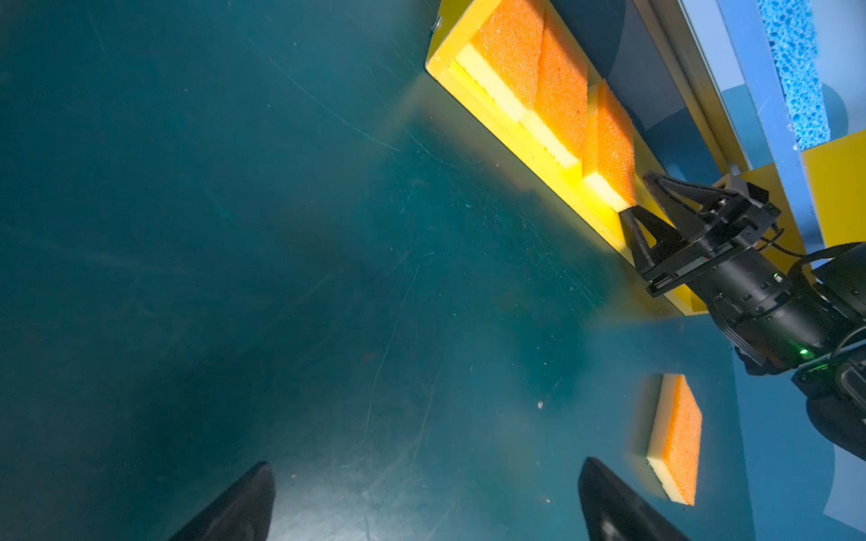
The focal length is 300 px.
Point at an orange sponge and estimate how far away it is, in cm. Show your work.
Pixel: (609, 156)
Edges: (606, 83), (610, 205)
Span in pixels = sqrt((610 - 606)^2 + (205 - 83)^2) = 122 px
Actual span ≈ 12.8 cm
Depth = focal length * actual span / span in pixels = 300 * 12.8 / 122 = 31.5 cm
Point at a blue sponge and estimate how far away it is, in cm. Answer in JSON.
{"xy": [789, 23], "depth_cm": 15.4}
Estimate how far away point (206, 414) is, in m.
0.11
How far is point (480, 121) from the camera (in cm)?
23.6
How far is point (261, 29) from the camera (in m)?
0.15
